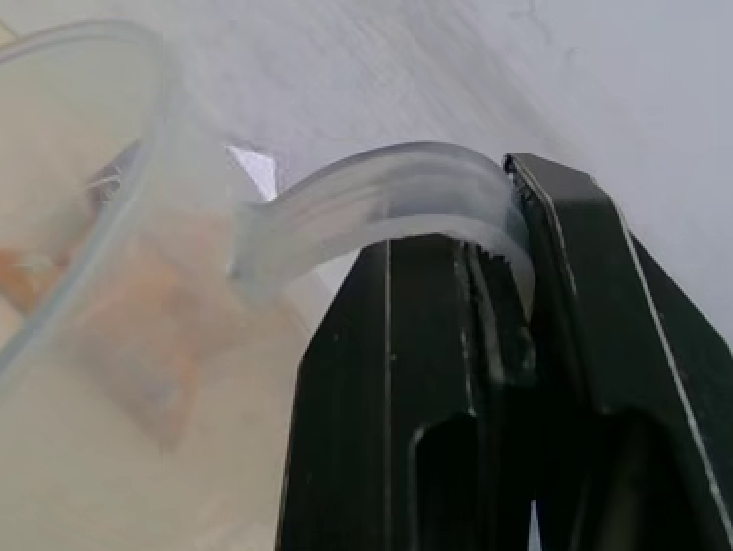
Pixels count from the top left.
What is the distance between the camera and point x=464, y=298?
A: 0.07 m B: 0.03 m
A

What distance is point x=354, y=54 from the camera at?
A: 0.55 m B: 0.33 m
A

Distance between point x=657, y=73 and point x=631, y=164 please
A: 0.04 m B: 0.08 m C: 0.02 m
B

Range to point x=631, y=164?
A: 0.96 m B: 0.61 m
B

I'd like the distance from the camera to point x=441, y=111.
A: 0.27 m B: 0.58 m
B

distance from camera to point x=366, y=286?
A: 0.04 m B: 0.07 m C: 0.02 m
B

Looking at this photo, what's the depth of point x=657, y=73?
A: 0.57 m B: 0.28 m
A

